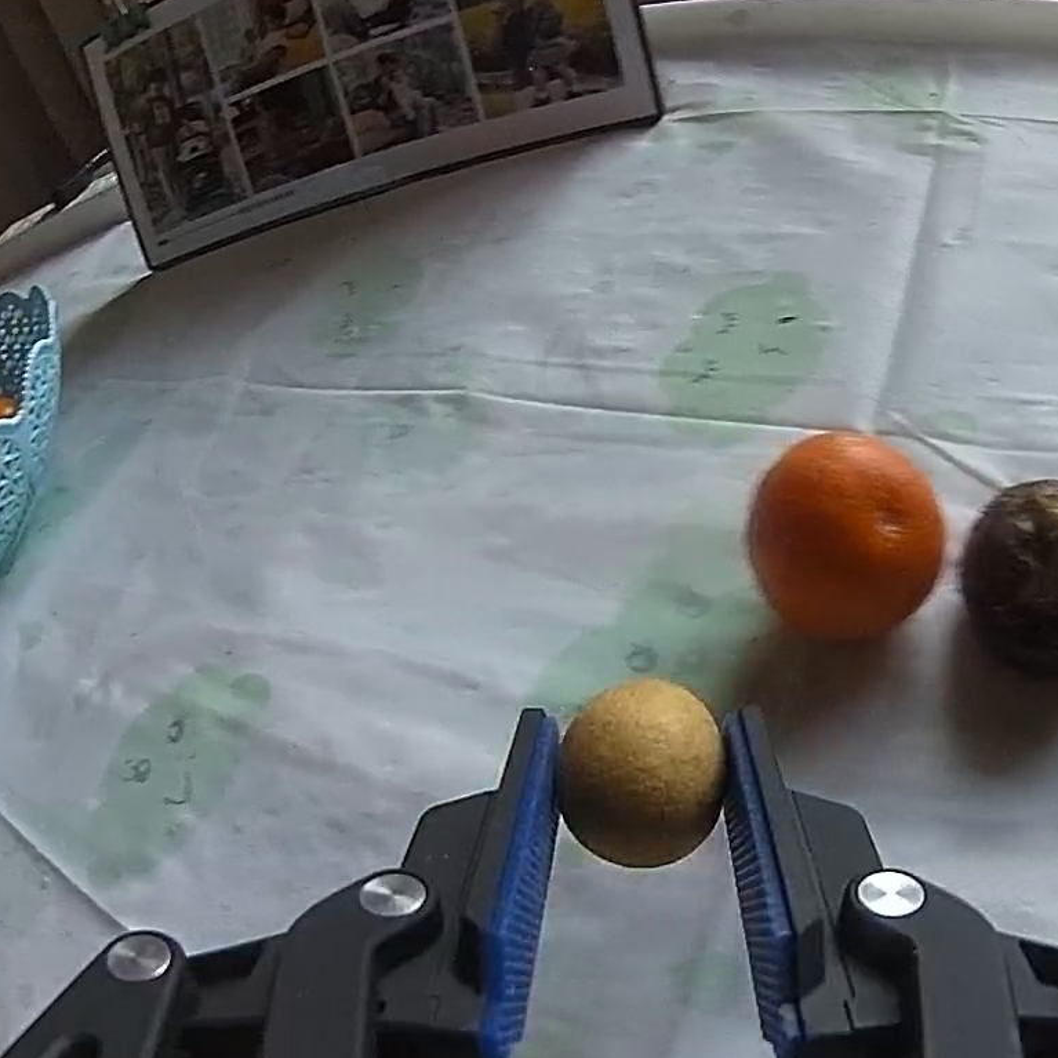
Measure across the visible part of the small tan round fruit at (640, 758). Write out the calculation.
Actual span ≈ 2.7 cm
Endpoints: (640, 677), (640, 869)
Span in pixels = 869 − 677 = 192 px
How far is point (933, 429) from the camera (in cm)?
19.9
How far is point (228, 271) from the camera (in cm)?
37.1
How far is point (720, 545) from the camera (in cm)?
19.2
